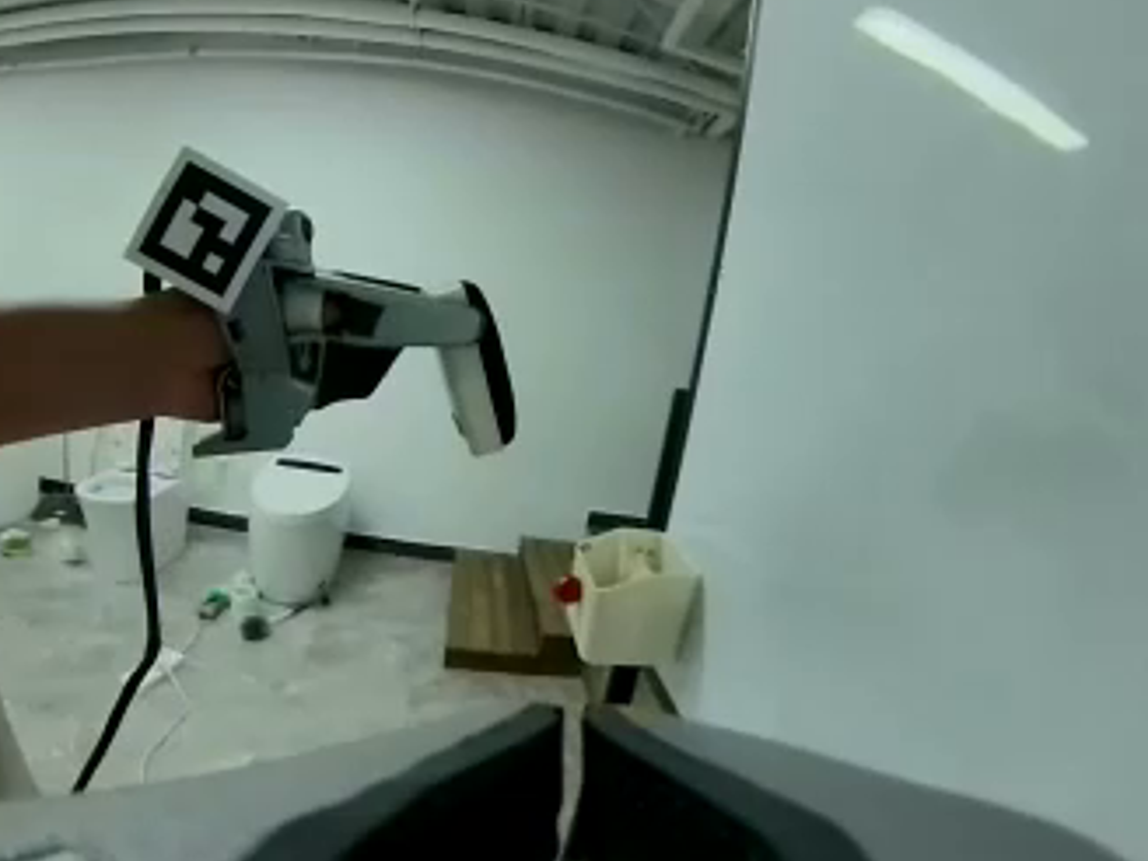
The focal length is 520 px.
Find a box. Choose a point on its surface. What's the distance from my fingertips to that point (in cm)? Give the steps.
Where the fingertips would meet: at (534, 693), depth ≈ 10.7 cm
Box: at (635, 600), depth ≈ 47.2 cm
Forward = object depth - fingertip depth = 47.2 - 10.7 = 36.5 cm
Right of the fingertips ≈ 6.9 cm
Down from the fingertips ≈ 9.0 cm
Distance = √(forward² + right² + down²) = √(36.5² + 6.9² + 9.0²) = 38.2 cm
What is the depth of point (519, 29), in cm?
195.1
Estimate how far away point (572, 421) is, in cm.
271.6
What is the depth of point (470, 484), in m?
2.687
